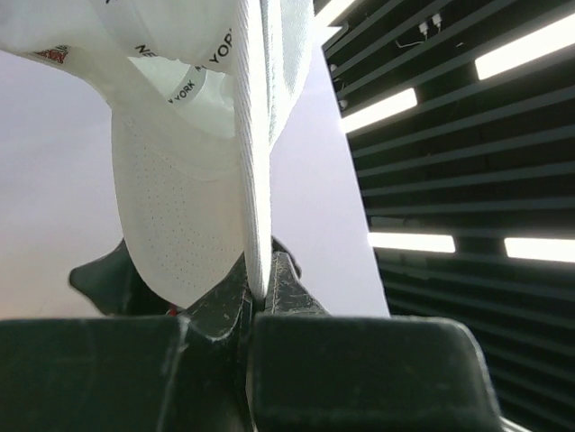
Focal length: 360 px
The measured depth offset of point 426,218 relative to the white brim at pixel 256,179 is 7 ft.
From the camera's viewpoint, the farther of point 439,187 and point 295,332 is point 439,187.
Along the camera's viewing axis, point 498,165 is 6 ft out.
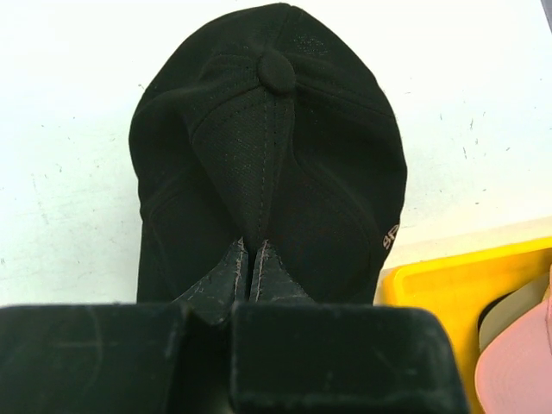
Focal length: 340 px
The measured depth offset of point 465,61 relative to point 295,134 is 1 ft.
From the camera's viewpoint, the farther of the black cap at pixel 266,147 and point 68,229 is point 68,229.
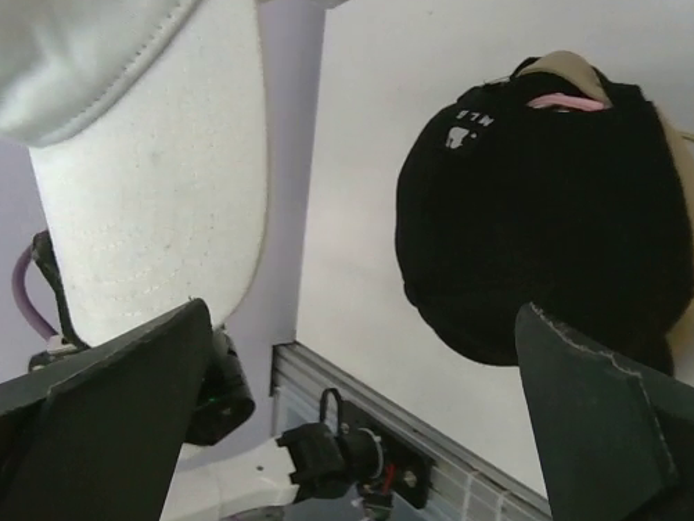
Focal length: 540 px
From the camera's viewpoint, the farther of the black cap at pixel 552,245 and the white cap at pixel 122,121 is the black cap.
